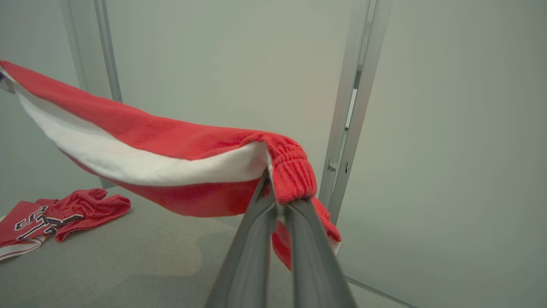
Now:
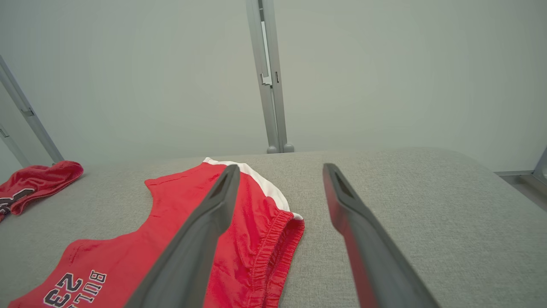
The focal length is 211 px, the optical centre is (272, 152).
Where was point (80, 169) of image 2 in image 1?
[127, 206]
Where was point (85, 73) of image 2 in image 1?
[170, 99]
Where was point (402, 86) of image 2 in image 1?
[503, 238]
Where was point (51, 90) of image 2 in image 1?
[140, 101]
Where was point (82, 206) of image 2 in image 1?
[108, 266]
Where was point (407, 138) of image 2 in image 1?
[484, 292]
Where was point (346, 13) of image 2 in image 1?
[459, 135]
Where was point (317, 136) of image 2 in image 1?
[370, 242]
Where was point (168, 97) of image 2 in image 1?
hidden
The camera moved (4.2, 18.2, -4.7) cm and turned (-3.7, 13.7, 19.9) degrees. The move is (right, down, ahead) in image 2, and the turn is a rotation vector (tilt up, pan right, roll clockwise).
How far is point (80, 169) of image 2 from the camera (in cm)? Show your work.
In image 1: (127, 206)
Lens distortion: too large to triangulate
Estimated depth ~ 44.7 cm
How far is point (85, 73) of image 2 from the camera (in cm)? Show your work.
In image 1: (170, 99)
Lens distortion: too large to triangulate
Estimated depth ~ 63.3 cm
